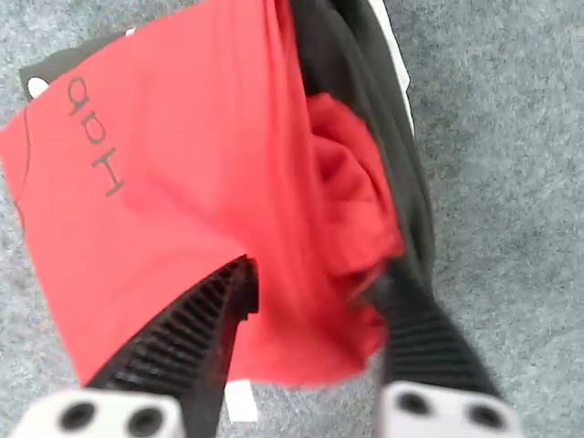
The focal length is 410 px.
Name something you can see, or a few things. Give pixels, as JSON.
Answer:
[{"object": "red shirt", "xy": [156, 210]}, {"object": "black shirt", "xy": [365, 91]}]

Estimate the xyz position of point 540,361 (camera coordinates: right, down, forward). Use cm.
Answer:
(15.6, 9.0, 25.5)

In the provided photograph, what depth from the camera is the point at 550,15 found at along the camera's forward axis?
22.3 cm

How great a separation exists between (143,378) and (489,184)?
0.218 metres

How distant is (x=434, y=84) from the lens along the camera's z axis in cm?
23.1

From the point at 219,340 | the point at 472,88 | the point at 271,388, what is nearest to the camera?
the point at 219,340

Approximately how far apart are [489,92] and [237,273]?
18.6cm

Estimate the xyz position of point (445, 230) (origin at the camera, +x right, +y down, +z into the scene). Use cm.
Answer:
(9.3, 0.9, 24.4)

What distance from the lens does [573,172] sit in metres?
0.235

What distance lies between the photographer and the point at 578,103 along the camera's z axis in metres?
0.229

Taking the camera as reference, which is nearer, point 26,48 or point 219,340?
point 219,340

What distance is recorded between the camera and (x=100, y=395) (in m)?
0.077

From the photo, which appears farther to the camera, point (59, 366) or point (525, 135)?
point (59, 366)

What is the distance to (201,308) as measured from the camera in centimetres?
10.8

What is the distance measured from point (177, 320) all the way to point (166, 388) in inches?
0.80

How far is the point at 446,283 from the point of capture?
250 millimetres

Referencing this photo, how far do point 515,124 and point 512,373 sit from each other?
151 millimetres

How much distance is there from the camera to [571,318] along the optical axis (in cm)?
24.9
